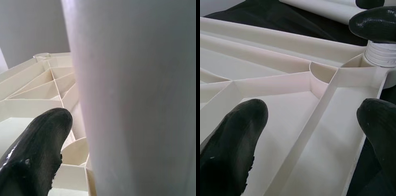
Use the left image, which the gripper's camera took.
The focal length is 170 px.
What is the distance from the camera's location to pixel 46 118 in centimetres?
7.6

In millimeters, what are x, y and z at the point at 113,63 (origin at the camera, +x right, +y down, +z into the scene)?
(5, -11, 53)

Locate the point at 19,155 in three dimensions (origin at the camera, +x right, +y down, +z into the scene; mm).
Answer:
(-27, 20, 58)

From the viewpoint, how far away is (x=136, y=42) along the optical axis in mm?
46

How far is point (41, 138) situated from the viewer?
6.8 centimetres

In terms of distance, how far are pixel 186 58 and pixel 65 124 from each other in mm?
64

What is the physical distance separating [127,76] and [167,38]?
0.049ft

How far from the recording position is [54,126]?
0.08 meters

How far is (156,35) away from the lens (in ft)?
0.14

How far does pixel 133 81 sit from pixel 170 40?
0.01 metres

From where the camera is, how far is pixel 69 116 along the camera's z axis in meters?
0.10

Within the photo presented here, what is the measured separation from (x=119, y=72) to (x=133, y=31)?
0.01m

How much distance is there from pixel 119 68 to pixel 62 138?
0.170 ft

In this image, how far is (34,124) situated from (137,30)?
5.5 cm

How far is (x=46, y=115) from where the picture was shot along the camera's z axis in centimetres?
7.9

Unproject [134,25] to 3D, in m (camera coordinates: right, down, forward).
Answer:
(0.010, -0.020, 0.046)

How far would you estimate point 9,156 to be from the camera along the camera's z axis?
2.28 inches

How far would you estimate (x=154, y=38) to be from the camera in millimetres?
44
